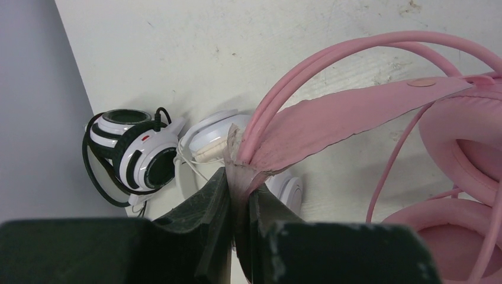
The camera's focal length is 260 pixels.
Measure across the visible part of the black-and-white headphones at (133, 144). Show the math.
Real size ≈ 14.4 cm
Opposite edges: (132, 109), (136, 203)
Apparent size = √((136 − 132)² + (203 − 109)²) = 94 px
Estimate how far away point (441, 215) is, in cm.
19.4
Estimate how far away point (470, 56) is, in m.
0.251
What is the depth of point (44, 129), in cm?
43.4
